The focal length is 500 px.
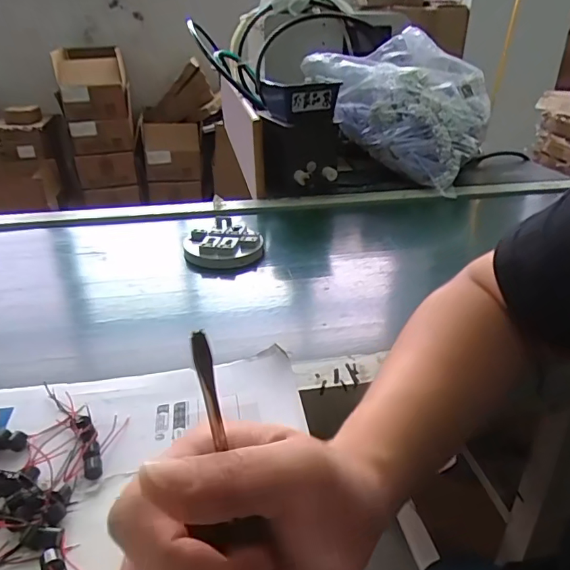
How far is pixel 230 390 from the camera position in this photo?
0.407 m

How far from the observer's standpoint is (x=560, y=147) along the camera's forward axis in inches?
48.62

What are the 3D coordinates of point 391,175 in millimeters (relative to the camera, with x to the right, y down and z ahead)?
(193, -198, 904)

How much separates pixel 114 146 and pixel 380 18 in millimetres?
1475

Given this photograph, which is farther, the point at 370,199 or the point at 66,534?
the point at 370,199

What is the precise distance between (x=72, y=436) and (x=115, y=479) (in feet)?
0.163

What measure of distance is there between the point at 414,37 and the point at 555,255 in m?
0.863

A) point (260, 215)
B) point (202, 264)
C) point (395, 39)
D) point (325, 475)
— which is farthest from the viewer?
point (395, 39)

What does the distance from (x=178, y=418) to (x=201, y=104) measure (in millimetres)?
2435

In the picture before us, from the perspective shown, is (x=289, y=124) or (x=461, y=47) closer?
(x=289, y=124)

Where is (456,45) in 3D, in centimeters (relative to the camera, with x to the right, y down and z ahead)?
(82.3, -114.8, 240.1)

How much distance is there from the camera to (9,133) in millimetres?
2244

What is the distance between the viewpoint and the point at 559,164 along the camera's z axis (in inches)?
48.71

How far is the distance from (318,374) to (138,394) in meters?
0.150

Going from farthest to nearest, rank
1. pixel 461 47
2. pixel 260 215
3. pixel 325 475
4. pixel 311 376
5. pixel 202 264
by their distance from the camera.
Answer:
pixel 461 47 → pixel 260 215 → pixel 202 264 → pixel 311 376 → pixel 325 475

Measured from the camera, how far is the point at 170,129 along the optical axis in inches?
95.85

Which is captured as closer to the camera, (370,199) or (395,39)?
(370,199)

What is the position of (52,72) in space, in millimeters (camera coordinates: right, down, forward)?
(-980, -897, 2107)

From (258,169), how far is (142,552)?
76.2cm

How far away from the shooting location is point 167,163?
2.403 meters

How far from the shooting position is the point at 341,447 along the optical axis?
0.233 metres

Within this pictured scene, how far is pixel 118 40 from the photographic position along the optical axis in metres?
2.439

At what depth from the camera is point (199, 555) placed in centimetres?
15.9
